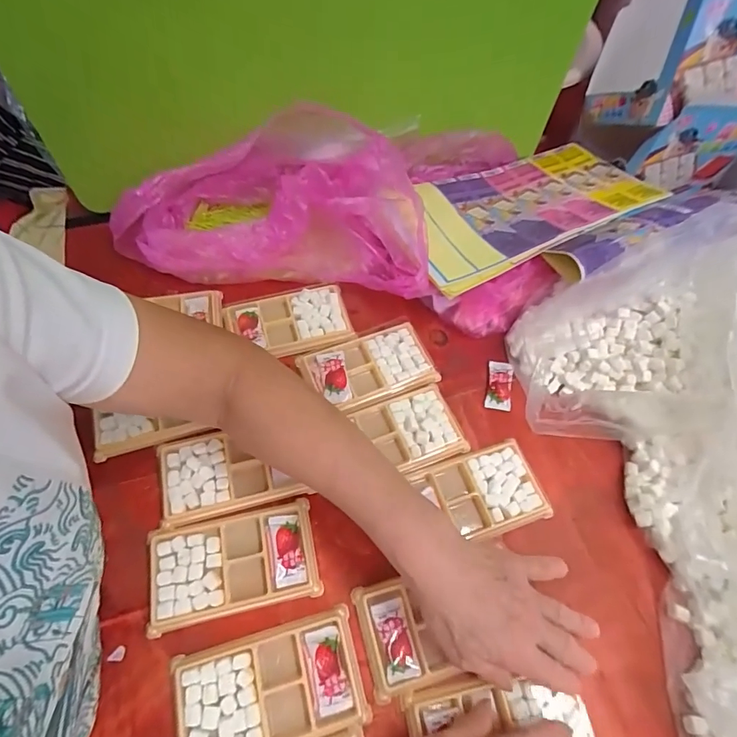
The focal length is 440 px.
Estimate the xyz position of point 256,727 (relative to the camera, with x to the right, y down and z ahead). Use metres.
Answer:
(-0.081, 0.261, 0.322)

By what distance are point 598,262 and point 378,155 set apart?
251mm

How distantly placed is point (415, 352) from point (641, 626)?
32.1 centimetres

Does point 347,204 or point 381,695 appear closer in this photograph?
point 381,695

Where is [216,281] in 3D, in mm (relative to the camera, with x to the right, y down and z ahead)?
(-178, -101, 518)

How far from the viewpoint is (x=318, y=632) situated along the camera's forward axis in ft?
1.161

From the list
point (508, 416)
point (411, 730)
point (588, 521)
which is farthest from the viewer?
point (508, 416)

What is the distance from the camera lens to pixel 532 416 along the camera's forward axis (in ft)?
1.387

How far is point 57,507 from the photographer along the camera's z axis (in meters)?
0.238

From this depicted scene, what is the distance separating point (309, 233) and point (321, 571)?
36.7 centimetres

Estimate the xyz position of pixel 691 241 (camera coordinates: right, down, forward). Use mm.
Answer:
(322, -127, 443)

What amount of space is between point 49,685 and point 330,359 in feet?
1.070

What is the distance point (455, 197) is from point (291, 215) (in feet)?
0.722

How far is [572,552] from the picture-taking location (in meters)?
0.410

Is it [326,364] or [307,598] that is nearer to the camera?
[307,598]

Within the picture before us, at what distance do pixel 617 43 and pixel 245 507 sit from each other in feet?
2.320

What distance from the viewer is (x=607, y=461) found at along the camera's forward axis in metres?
0.447

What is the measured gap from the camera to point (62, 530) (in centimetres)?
24.1

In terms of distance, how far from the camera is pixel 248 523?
1.293 ft

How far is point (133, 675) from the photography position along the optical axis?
1.120 ft

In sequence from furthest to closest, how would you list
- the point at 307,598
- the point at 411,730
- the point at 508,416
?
1. the point at 508,416
2. the point at 307,598
3. the point at 411,730

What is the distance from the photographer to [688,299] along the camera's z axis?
46.7cm

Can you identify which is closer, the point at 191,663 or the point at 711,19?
the point at 191,663
